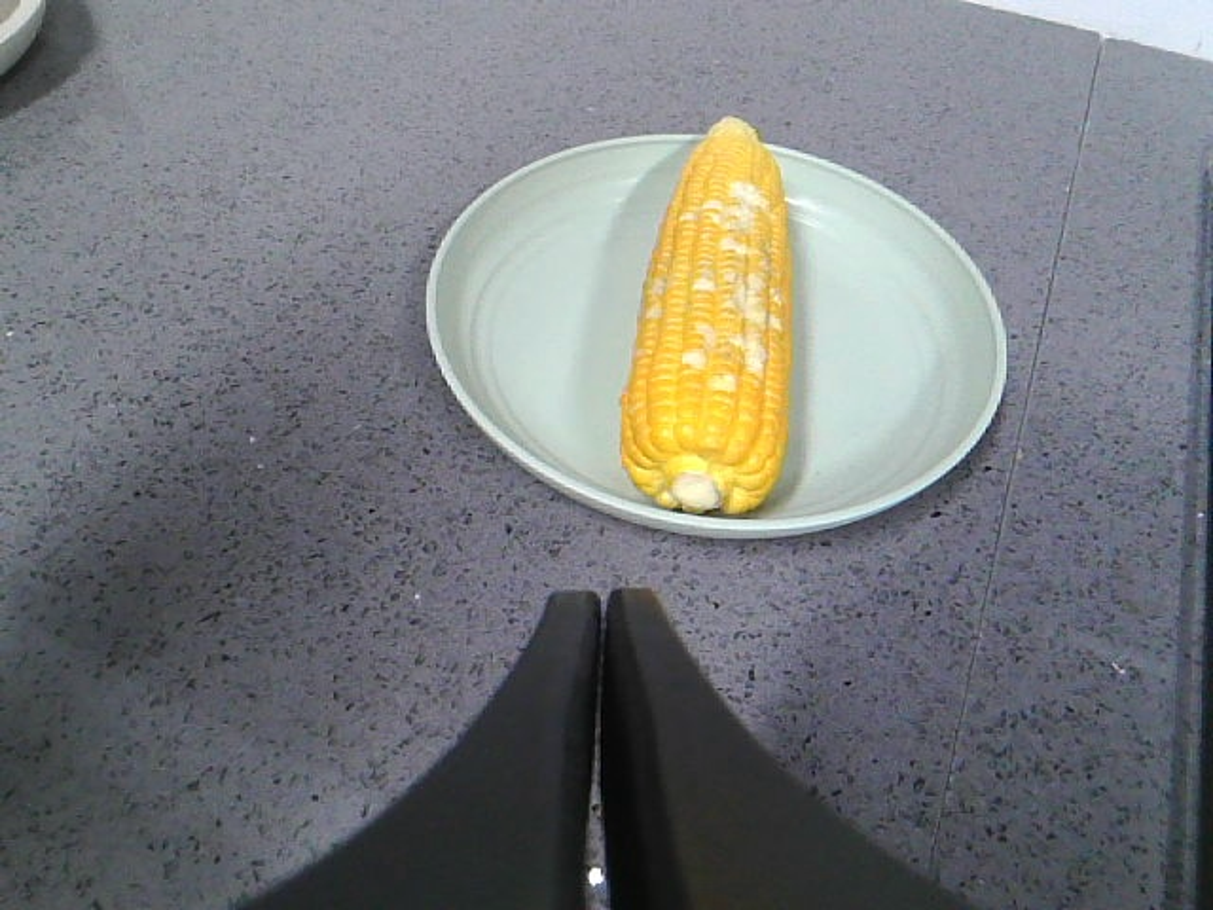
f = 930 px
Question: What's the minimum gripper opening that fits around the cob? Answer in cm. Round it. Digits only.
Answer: 5

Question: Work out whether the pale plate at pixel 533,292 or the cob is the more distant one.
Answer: pale plate

